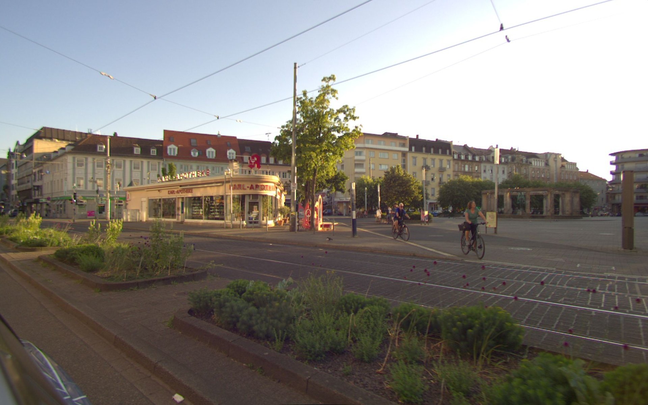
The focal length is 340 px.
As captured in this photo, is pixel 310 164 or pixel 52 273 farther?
pixel 310 164

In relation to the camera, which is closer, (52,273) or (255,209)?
(52,273)

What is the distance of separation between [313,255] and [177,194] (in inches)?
988

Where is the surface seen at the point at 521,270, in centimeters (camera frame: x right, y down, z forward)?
(499, 166, 827)

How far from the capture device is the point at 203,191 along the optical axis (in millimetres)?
29200

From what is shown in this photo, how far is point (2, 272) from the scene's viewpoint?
27.0 feet

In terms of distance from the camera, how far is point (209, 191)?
2850 centimetres

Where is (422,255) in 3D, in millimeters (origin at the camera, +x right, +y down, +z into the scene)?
(3177, 1640, 10383)

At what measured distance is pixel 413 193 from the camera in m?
37.4

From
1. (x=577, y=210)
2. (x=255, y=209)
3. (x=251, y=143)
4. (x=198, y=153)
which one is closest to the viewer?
(x=255, y=209)

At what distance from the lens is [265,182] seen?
2665 cm

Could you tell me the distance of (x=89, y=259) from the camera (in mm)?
7732

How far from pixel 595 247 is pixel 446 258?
741 centimetres

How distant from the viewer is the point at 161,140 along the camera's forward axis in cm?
6947

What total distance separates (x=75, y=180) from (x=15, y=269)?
63.1 meters

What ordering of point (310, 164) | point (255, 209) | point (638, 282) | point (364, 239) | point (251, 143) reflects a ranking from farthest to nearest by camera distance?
point (251, 143) → point (255, 209) → point (310, 164) → point (364, 239) → point (638, 282)

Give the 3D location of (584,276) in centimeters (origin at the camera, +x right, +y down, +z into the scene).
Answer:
(588, 163, 746)

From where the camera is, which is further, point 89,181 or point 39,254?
point 89,181

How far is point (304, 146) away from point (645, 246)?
690 inches

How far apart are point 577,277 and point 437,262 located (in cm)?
320

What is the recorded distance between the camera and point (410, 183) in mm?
37025

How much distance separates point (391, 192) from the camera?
37244 mm

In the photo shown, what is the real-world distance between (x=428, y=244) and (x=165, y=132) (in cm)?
6948
